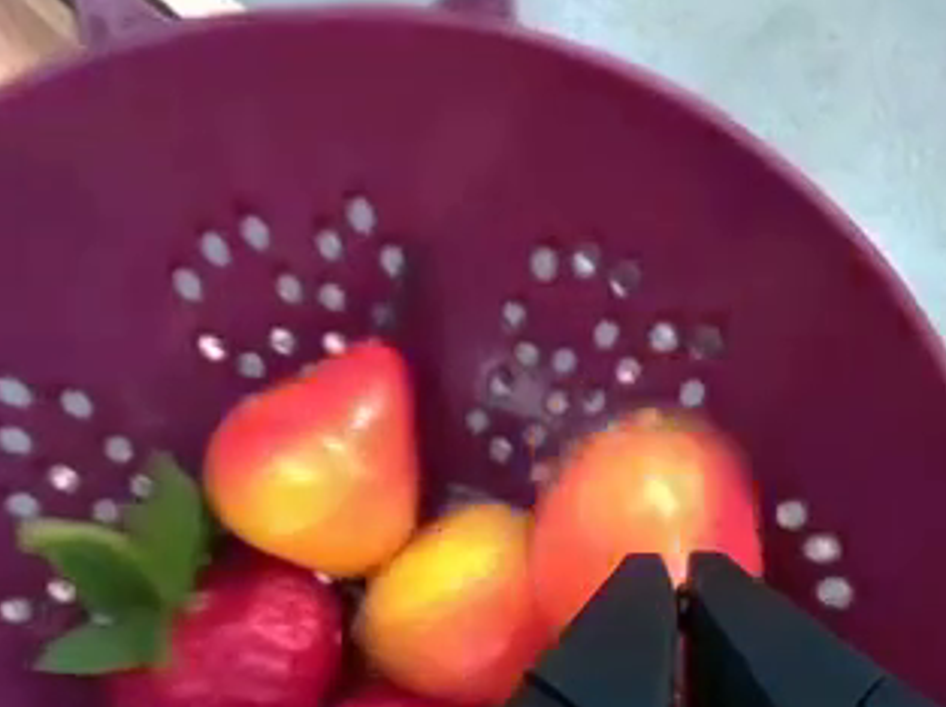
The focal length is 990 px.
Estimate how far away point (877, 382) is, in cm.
12.4
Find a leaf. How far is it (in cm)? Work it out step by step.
Position in the image: (86, 551)
Endpoints: (51, 520), (145, 610)
Span in pixels = √((145 − 51)² + (610 − 520)²) = 130 px
Real span ≈ 1.8 cm
Depth = focal length × real span / span in pixels = 990 × 1.8 / 130 = 13.7 cm
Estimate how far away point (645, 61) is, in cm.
133.9
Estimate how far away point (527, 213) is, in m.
0.143
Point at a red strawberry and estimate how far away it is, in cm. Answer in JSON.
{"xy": [216, 654], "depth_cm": 13.7}
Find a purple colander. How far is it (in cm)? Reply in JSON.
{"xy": [288, 182], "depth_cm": 13.9}
